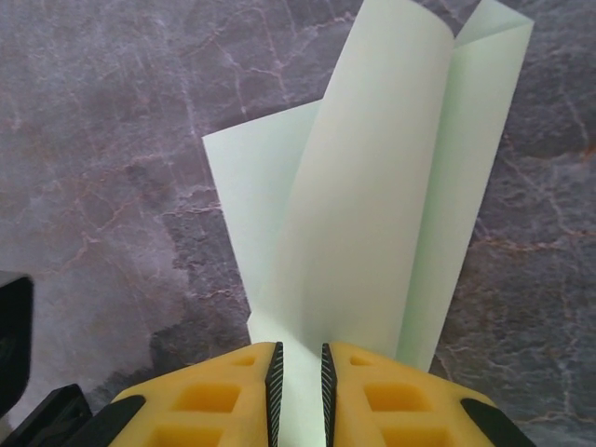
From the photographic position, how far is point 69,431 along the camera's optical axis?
0.12 metres

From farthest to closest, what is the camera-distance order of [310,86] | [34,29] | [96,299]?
[96,299], [34,29], [310,86]

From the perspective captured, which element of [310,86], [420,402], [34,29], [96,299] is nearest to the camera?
[420,402]

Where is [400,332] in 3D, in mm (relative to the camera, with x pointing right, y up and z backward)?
(25, -29, -93)

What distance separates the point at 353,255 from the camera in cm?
9.4

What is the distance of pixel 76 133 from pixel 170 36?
0.221 ft

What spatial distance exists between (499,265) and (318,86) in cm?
6.0

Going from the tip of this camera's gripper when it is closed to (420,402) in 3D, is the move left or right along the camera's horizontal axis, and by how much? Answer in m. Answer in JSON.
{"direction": "right", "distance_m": 0.022}

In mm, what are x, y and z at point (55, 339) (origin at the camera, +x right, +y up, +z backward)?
(-139, -67, -204)

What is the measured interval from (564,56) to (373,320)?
70 mm

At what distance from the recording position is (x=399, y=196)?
0.277 feet

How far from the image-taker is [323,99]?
0.09 metres

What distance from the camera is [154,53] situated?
0.12 metres

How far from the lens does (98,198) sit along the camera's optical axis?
15.1 centimetres

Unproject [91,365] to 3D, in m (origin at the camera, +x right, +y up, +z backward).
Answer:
(-0.110, -0.076, -0.189)

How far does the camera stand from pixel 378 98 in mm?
82

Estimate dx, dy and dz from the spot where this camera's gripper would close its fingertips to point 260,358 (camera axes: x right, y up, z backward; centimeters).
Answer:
(-0.9, 0.5, 1.5)

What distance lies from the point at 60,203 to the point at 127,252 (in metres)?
0.05

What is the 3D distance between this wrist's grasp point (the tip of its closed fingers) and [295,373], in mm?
22

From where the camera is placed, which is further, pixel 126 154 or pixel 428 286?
pixel 126 154

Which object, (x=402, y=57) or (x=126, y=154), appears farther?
(x=126, y=154)

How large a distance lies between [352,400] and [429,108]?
6.0cm

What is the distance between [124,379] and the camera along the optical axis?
0.571 feet

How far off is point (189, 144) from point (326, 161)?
0.166 feet

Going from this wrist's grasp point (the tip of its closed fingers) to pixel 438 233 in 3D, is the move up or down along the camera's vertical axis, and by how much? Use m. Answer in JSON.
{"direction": "up", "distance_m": 0.032}

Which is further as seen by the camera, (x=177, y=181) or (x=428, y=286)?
(x=177, y=181)

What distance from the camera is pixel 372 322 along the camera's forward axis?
3.75 inches
